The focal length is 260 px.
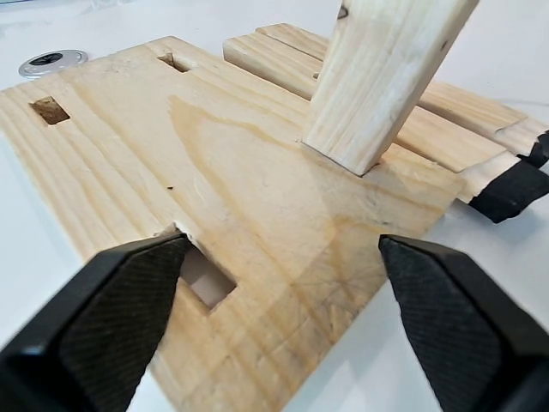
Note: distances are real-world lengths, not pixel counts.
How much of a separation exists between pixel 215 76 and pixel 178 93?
27mm

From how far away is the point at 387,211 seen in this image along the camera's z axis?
0.103 meters

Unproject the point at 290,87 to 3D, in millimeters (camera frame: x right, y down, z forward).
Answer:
(7, -96, 180)

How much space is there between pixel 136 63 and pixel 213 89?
59 mm

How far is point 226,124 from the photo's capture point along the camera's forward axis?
5.17 inches

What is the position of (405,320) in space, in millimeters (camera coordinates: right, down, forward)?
(38, 29, 79)

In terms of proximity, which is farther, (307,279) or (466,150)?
(466,150)

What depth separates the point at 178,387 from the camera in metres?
0.069

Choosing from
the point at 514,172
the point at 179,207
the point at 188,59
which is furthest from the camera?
the point at 188,59

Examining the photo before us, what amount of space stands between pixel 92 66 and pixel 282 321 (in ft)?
0.632

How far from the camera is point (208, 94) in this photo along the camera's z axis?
0.147 metres

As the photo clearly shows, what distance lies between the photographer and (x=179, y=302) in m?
0.082

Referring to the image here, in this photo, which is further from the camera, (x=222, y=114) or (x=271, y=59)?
(x=271, y=59)

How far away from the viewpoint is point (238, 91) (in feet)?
0.496

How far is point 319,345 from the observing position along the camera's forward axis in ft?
0.250

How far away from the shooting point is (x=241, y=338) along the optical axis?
7.5cm

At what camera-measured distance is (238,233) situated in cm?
9.5

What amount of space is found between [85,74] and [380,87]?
0.170 m

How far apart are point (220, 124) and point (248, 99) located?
0.028m

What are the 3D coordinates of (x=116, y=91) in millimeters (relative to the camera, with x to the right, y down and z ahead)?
(-92, -75, 145)

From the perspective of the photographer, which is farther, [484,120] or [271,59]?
[271,59]

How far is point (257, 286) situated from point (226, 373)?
1.00 inches

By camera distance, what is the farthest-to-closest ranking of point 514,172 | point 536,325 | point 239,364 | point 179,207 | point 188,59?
1. point 188,59
2. point 514,172
3. point 179,207
4. point 239,364
5. point 536,325
